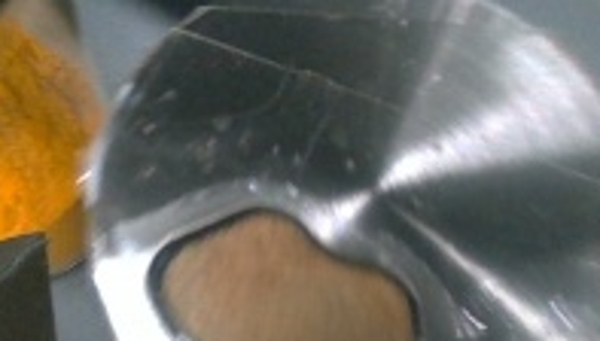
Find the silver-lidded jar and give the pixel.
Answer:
(376, 232)

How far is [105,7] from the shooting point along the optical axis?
228mm

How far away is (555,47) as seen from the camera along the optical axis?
9.00 inches

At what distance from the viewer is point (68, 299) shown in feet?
0.617

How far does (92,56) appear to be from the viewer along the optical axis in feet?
0.719
